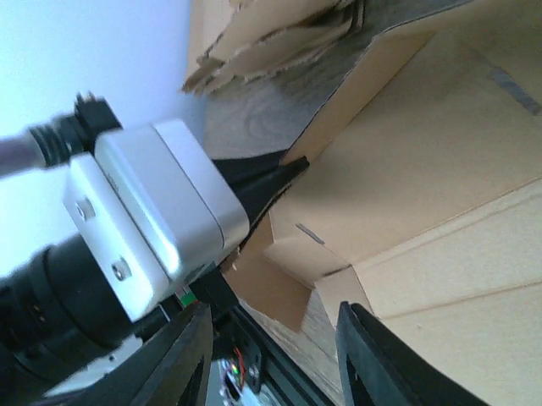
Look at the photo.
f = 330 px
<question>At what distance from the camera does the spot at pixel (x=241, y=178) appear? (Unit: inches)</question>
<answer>approximately 6.3 in</answer>
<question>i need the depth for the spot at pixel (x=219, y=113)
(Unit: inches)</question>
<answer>approximately 24.3 in</answer>
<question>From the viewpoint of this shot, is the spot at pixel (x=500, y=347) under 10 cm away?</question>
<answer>no</answer>
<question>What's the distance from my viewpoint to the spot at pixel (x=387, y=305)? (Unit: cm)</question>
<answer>approximately 26.7 cm</answer>
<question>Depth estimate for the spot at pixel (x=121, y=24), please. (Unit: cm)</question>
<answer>approximately 64.2 cm</answer>
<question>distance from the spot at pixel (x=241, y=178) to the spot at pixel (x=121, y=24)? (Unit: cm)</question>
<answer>approximately 65.2 cm</answer>
